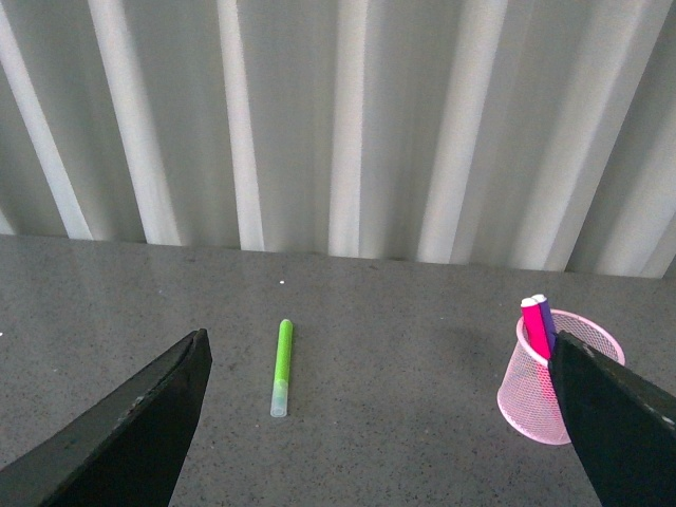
Say the depth of the point at (279,476).
Answer: 36.0 cm
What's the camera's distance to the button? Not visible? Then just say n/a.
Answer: n/a
What's the camera depth reading for the point at (217,125)?
Answer: 61.2 cm
What's the distance from my viewpoint to the green marker? Not visible? Then just say n/a.
Answer: 45.3 cm
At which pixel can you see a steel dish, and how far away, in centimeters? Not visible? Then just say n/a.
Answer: n/a
